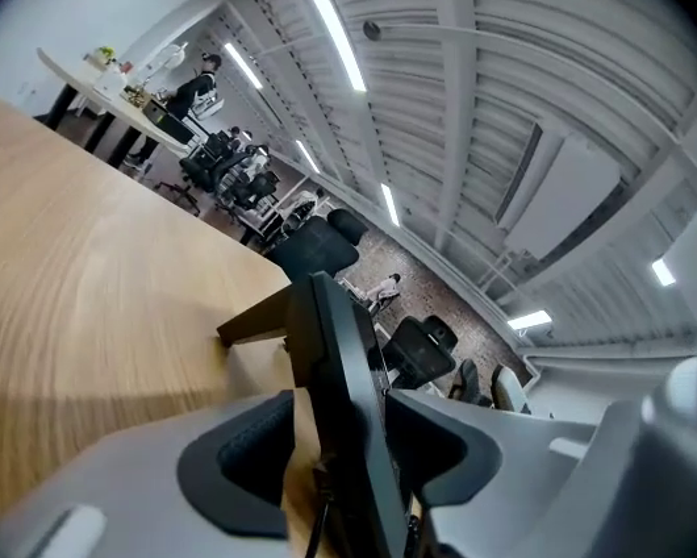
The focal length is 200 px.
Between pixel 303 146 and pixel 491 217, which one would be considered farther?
pixel 303 146

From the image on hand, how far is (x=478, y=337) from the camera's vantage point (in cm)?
360.0

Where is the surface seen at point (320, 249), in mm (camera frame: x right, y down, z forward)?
(-183, -195, 1280)

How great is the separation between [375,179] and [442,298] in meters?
2.880

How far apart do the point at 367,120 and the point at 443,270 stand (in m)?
3.272

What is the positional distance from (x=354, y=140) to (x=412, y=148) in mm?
1591

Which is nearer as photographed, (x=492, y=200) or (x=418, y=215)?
(x=492, y=200)

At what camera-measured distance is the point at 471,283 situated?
365.2 cm

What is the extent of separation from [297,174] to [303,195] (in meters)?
2.833

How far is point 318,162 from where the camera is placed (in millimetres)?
5320

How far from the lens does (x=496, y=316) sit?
351.3cm

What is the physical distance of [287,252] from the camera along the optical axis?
128.7 centimetres

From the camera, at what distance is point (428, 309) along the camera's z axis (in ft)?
13.325

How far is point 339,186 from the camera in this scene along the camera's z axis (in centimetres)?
532.2

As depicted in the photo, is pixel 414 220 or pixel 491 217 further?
pixel 414 220

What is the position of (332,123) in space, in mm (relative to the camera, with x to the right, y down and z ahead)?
(-321, -3418, 3777)

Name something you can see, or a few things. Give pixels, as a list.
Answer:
- handset [346,386]

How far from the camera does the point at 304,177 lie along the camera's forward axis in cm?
546.4
